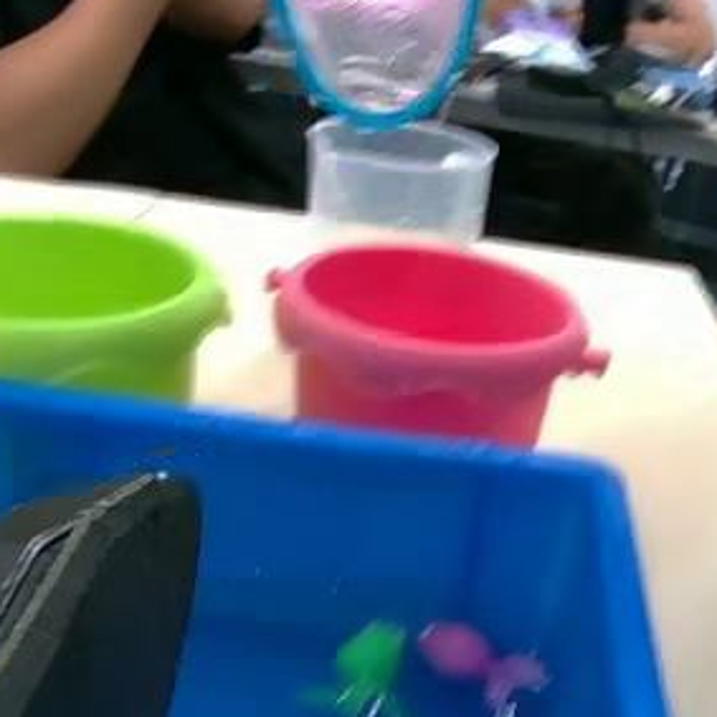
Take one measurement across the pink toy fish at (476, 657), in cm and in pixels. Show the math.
True size ~ 3.1 cm
Edge pixels: (441, 624), (515, 693)
Size in pixels = sqrt((515 - 441)**2 + (693 - 624)**2) = 101 px
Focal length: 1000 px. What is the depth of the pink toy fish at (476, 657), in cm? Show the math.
Distance = focal length * true size / size in pixels = 1000 * 3.1 / 101 = 30.7 cm
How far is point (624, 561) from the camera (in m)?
0.26
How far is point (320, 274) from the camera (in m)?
0.39
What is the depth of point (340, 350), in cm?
33.2
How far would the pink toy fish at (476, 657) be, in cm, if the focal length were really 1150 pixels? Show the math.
Distance = focal length * true size / size in pixels = 1150 * 3.1 / 101 = 35.3 cm
